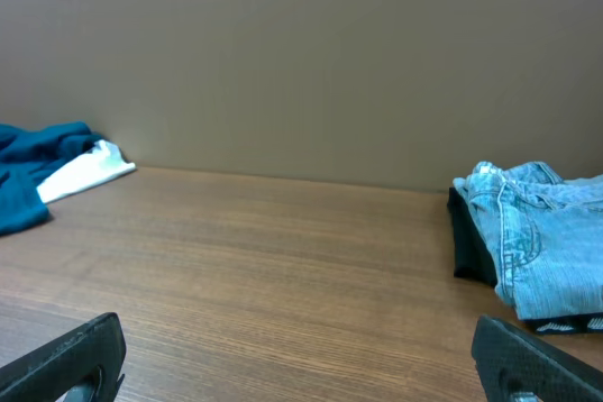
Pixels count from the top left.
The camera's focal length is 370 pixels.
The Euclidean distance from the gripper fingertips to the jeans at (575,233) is 38 centimetres.
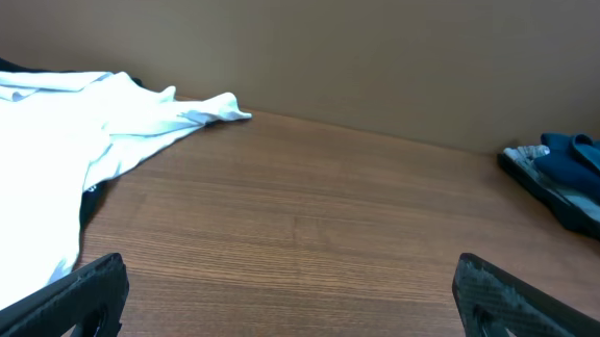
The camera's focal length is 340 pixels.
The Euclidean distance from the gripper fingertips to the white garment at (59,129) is 40 centimetres.
